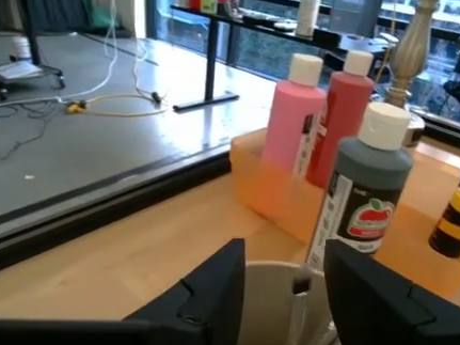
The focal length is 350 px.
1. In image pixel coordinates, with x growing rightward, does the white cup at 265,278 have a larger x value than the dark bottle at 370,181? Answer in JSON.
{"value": "no"}
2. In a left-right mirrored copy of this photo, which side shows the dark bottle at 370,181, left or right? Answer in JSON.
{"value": "left"}
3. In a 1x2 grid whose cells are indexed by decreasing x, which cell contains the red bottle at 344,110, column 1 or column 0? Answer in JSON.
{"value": "column 0"}
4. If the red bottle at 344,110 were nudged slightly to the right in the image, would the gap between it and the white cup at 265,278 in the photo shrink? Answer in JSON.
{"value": "no"}
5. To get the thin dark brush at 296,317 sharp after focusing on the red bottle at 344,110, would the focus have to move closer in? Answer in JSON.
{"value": "yes"}
